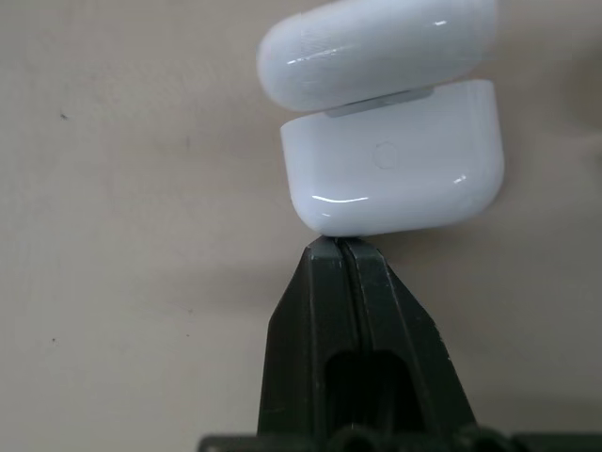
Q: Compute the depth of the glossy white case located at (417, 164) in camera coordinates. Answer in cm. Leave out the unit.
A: 7.5
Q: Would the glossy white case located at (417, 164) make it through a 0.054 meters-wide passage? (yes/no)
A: yes
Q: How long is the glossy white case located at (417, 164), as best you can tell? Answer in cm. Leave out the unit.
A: 4.5
